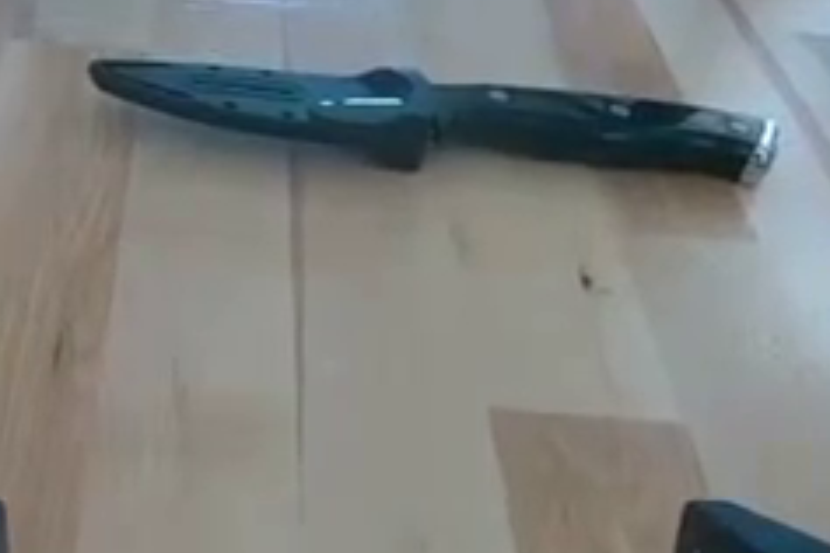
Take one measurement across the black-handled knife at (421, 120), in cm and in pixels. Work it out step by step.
True span ≈ 18.1 cm
Opposite edges: (161, 110), (776, 136)
Span in pixels = √((776 - 161)² + (136 - 110)²) = 616 px
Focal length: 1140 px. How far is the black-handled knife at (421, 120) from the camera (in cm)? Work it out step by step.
Distance = focal length × true span / span in pixels = 1140 × 18.1 / 616 = 33.5 cm
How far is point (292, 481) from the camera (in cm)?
23.4
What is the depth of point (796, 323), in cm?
29.0
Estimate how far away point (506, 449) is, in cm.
24.7
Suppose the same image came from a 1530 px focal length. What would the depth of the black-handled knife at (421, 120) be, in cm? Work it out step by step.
Distance = focal length × true span / span in pixels = 1530 × 18.1 / 616 = 45.0 cm
